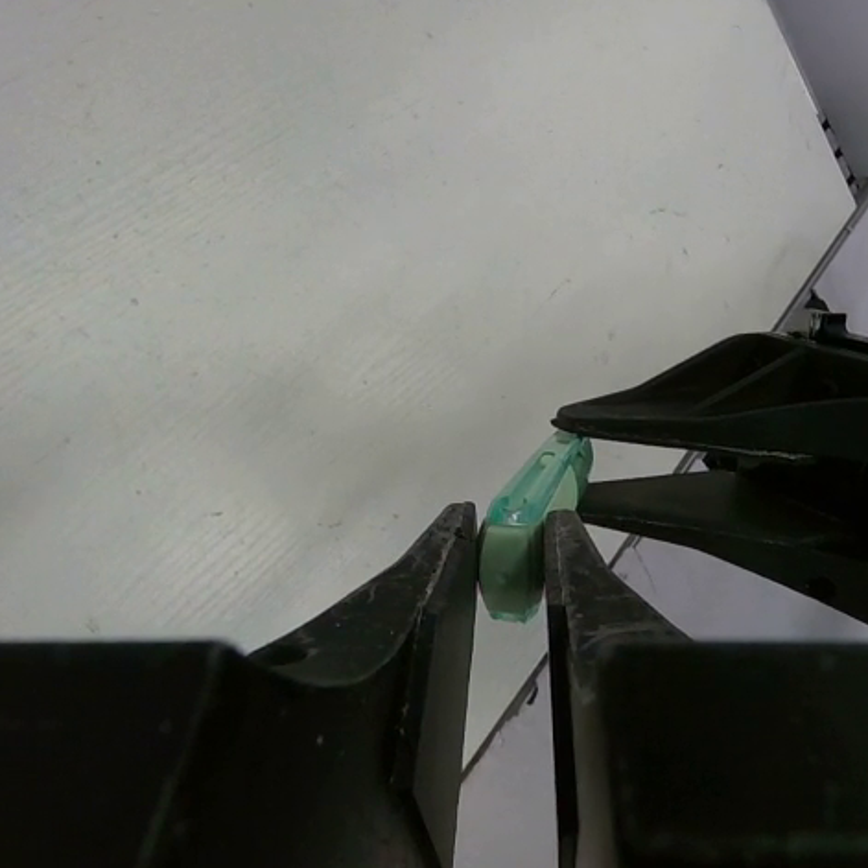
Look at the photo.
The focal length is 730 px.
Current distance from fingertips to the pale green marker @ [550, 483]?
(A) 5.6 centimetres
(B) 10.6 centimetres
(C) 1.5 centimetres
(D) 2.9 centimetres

(D)

